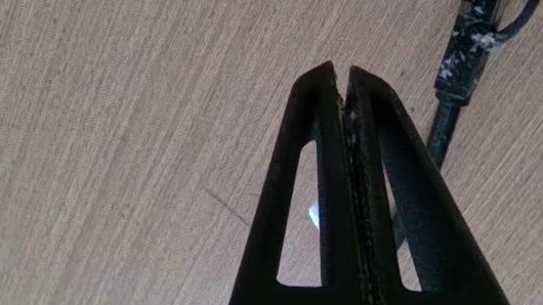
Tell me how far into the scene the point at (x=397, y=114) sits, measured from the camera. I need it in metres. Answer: The depth is 0.117 metres.
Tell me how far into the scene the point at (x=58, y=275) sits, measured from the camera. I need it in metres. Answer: The depth is 0.230 metres.
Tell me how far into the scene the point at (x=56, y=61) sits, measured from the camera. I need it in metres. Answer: The depth is 0.197 metres.
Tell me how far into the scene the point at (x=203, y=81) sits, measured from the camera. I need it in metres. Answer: The depth is 0.186 metres.
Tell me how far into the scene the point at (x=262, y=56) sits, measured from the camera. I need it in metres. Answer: The depth is 0.178 metres.
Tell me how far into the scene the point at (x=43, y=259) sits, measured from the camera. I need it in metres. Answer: The depth is 0.229 metres.
